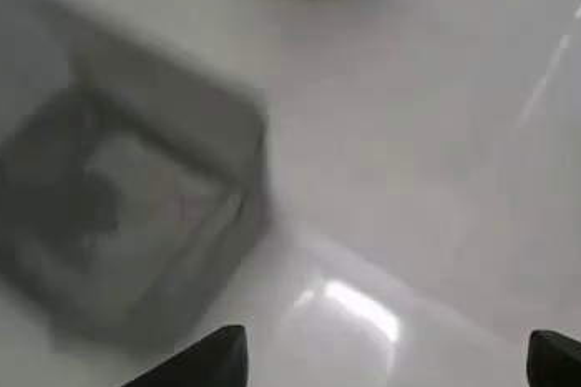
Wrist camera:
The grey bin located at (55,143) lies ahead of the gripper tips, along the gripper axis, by 0.26 m.
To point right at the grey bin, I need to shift 0.19 m to the left and 0.00 m up.
